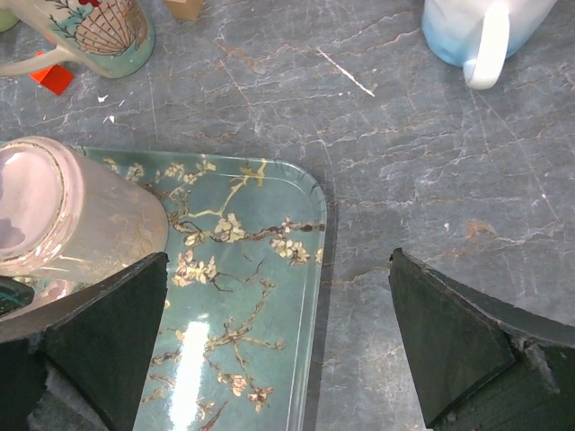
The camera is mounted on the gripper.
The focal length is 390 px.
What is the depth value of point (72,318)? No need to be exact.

8 cm.

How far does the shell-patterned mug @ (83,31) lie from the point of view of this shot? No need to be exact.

30 cm.

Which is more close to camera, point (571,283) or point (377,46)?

Point (571,283).

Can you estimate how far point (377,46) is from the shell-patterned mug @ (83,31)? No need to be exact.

24 cm.

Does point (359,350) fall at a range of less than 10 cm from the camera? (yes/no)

No.

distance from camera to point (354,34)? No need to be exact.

34 cm.

